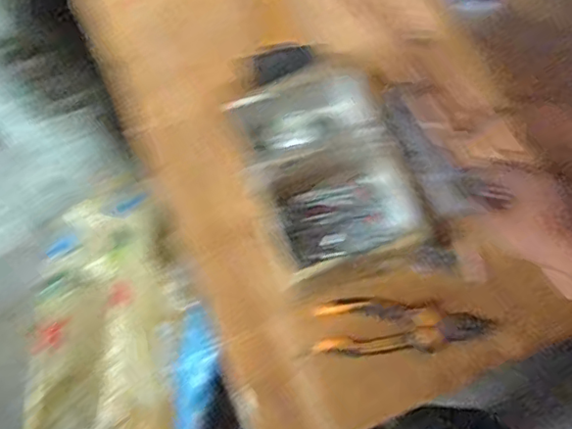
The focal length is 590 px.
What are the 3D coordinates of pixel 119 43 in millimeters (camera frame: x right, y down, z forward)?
(-218, -223, 771)

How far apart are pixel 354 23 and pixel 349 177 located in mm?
235

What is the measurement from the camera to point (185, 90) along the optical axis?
2.385 feet

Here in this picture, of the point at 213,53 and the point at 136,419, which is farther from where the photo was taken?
the point at 136,419

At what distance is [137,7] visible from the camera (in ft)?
2.56

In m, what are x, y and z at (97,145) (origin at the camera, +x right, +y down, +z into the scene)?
(-0.461, -0.169, 1.443)

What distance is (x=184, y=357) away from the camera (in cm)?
124.9

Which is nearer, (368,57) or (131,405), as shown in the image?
(368,57)

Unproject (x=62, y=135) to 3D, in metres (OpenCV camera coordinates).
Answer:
(-0.540, -0.190, 1.423)

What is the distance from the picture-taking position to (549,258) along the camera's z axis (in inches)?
20.26

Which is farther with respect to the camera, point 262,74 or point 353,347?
point 262,74

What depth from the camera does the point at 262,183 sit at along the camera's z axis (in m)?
0.63

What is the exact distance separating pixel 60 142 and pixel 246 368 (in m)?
1.02

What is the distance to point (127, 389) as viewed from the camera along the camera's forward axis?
1.40 m

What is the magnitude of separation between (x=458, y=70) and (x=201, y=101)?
320mm

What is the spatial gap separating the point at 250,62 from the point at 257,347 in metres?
0.33

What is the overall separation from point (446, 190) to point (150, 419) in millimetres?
1015

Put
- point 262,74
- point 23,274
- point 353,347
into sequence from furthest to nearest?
1. point 23,274
2. point 262,74
3. point 353,347

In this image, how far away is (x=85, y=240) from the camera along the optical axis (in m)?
1.35

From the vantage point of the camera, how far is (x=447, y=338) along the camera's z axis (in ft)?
2.00

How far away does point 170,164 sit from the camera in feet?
2.31

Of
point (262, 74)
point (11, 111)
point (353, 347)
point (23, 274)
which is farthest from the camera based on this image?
point (23, 274)

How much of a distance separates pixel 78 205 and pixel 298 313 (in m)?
1.01
